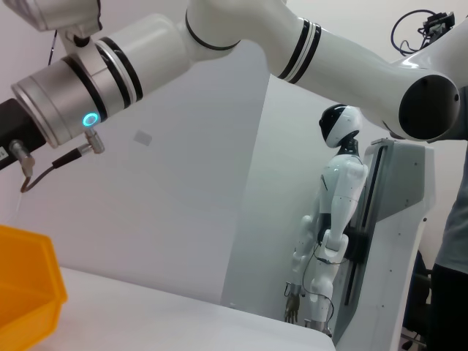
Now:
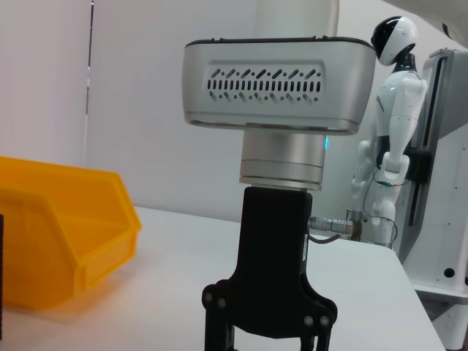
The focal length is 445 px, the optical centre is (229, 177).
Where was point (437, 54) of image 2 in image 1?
[378, 142]
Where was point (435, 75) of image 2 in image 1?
[376, 162]
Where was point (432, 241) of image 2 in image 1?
[366, 323]
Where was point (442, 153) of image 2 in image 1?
[378, 235]
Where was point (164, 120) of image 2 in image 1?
[110, 180]
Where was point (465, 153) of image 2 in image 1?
[400, 238]
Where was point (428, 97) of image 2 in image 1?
[368, 181]
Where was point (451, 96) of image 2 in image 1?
[389, 182]
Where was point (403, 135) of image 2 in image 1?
[343, 215]
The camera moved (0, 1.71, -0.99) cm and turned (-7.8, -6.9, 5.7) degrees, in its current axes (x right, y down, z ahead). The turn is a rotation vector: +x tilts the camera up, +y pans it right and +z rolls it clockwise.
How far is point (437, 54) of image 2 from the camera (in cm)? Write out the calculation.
In image 1: (378, 142)
Lens distortion: small
Without the rotation = (378, 142) rotated by (7.8, 6.9, -5.7) degrees = (437, 58)
Parallax in y = 58 - 54 = 4 px, too small to triangulate
Estimated depth ≈ 183.5 cm
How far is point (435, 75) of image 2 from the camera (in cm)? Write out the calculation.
In image 1: (376, 162)
Lens distortion: small
Without the rotation = (376, 162) rotated by (7.8, 6.9, -5.7) degrees = (436, 80)
Parallax in y = 80 - 75 = 5 px, too small to triangulate
Estimated depth ≈ 181.8 cm
